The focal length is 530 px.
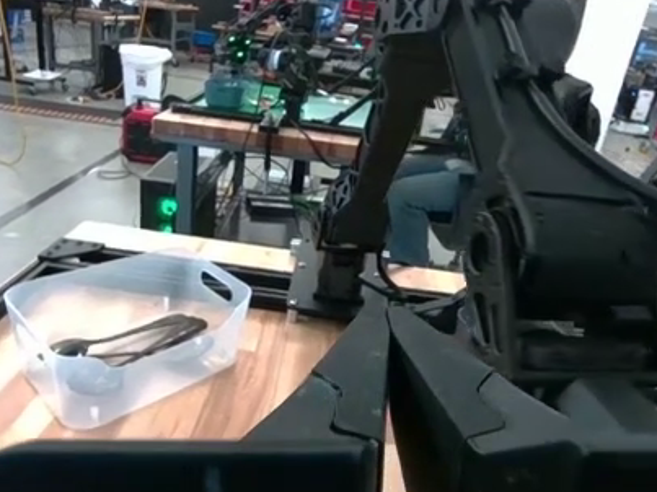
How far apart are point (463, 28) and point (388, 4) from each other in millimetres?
103

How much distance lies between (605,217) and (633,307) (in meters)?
0.040

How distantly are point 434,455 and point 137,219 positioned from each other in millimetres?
3084

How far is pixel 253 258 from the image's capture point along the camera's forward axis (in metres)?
0.782

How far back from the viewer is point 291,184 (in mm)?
2641

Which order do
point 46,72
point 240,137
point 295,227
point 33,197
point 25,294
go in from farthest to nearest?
point 46,72, point 33,197, point 295,227, point 240,137, point 25,294

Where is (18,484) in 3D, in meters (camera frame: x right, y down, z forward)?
(-0.021, 0.016, 0.036)

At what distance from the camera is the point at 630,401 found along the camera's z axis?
187mm

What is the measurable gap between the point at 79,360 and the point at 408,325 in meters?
0.402

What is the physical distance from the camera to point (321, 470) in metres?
0.035

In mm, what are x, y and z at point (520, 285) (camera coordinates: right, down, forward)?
(79, 16, 215)

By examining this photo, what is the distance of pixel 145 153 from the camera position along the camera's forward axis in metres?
3.605

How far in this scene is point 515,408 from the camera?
0.064 m

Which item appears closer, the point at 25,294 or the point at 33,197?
the point at 25,294

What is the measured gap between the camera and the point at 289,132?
163.5cm

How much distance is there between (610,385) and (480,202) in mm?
90

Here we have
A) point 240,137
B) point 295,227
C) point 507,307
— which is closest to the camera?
point 507,307

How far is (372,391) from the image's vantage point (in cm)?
6.9

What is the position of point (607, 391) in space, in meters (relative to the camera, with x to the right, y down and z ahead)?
(0.103, 0.054, 0.192)

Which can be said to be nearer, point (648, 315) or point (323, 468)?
point (323, 468)

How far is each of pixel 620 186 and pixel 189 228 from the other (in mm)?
1785

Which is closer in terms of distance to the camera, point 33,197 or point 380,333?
point 380,333

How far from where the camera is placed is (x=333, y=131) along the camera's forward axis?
1.671 metres
